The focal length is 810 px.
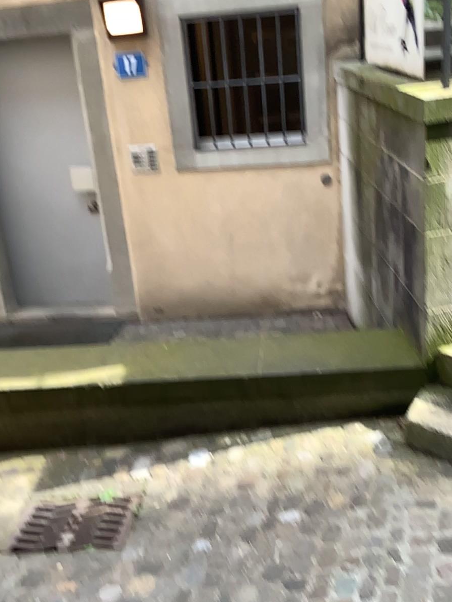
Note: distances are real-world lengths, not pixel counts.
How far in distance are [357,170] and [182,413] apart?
4.90 feet

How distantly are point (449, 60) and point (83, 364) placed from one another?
2226 mm

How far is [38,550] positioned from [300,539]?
1.04m

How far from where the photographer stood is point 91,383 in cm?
391

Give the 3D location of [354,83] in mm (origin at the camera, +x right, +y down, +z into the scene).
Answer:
(620, -1054, 3951)

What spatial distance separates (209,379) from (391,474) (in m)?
1.01

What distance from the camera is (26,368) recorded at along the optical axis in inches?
157

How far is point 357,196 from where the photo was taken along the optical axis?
13.5 feet

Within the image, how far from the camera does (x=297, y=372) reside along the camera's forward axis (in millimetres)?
3842

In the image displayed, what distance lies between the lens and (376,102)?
3.78 meters

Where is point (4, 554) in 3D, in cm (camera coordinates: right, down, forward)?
(-88, 100, 322)

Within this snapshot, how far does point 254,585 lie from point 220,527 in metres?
0.38

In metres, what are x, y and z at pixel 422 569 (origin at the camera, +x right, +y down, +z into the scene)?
(0.68, 0.93, 2.76)

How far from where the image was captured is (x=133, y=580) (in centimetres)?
296

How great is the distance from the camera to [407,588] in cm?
268

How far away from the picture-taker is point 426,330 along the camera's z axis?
3.74 m

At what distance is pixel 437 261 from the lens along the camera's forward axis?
3589 millimetres
